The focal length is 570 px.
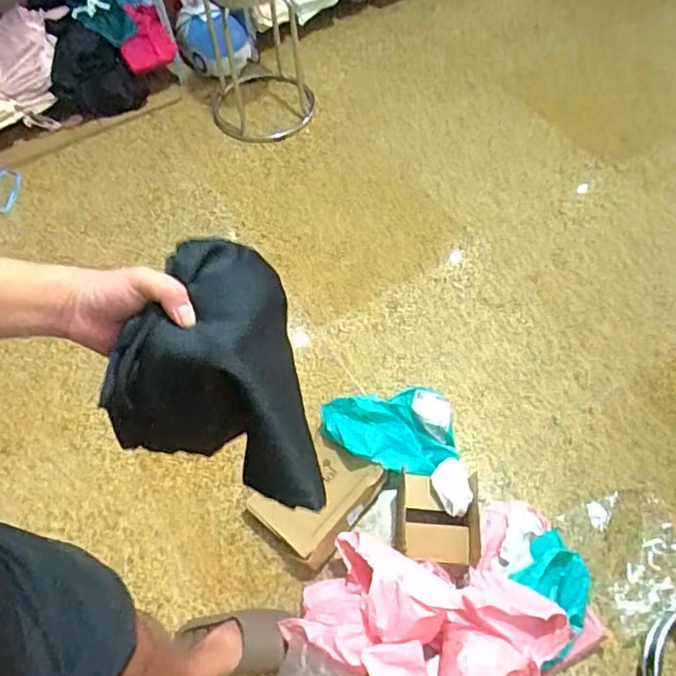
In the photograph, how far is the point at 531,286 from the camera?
5.467ft

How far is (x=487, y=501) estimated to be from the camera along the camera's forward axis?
1.349m

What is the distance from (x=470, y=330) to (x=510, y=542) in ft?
1.926

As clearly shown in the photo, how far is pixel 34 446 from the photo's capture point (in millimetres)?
1474

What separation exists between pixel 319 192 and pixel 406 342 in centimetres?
66.4

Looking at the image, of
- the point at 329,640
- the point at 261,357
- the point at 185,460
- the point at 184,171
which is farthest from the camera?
the point at 184,171

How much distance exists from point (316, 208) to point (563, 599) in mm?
1327

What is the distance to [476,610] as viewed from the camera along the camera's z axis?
1110 mm

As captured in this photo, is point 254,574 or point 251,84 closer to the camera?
point 254,574

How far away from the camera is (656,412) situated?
1445 mm

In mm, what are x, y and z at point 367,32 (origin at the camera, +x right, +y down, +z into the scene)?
(110, -1131, 2094)

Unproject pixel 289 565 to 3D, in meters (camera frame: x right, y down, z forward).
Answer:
(-0.111, 0.521, 1.297)

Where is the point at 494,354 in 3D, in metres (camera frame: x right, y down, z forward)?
(0.431, 0.045, 1.553)

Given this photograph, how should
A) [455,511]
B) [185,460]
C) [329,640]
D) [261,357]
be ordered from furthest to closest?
1. [185,460]
2. [455,511]
3. [329,640]
4. [261,357]

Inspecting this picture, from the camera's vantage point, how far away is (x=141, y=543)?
1303 mm

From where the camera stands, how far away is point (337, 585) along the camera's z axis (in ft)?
4.027

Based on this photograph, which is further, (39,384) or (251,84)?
(251,84)

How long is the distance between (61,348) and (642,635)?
1.615m

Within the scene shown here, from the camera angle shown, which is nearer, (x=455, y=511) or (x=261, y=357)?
(x=261, y=357)

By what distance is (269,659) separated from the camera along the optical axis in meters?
1.191

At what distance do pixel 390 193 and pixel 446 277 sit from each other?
403 millimetres

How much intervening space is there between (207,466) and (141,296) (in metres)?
1.037

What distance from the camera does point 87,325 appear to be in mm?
502
